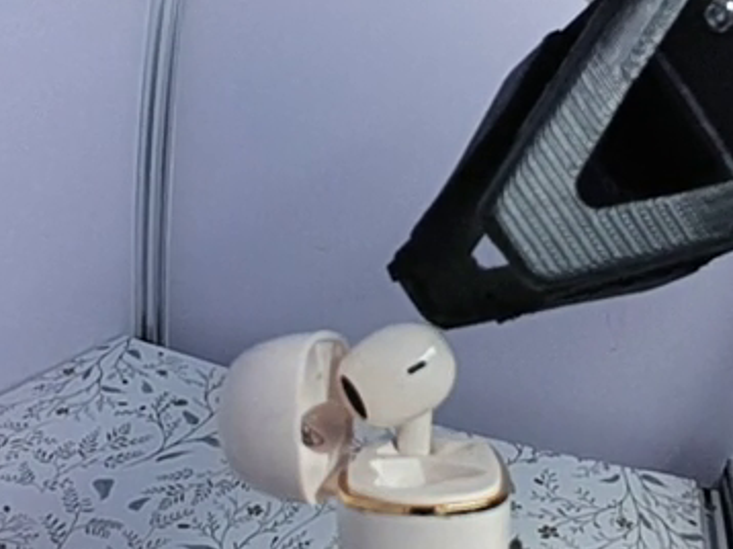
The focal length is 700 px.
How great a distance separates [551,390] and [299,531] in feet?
1.100

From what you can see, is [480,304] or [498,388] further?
[498,388]

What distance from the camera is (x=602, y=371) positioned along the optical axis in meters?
0.716

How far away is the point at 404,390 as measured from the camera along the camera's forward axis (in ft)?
0.315

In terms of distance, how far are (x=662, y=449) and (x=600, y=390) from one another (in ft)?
0.334

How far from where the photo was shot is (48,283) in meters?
0.724

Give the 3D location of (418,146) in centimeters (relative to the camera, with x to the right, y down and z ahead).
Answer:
(5.5, -13.5, 72.5)

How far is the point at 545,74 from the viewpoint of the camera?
0.147m

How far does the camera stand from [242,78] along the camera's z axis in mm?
782

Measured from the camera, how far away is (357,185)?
761 mm

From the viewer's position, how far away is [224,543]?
1.680 feet

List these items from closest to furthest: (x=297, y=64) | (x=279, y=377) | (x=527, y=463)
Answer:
1. (x=279, y=377)
2. (x=527, y=463)
3. (x=297, y=64)

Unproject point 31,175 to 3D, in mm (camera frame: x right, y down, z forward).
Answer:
(-351, -99, 670)

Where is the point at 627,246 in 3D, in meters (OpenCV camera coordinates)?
(0.039, -0.004, 0.100)

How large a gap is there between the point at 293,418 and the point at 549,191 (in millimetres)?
49

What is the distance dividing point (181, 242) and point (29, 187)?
0.234 metres

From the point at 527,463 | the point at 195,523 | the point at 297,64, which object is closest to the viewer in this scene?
the point at 195,523

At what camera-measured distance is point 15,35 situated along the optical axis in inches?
23.55

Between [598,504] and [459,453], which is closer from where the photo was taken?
[459,453]

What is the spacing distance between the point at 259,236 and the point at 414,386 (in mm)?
738

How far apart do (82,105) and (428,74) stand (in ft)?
1.250

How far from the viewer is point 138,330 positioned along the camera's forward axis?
0.894m
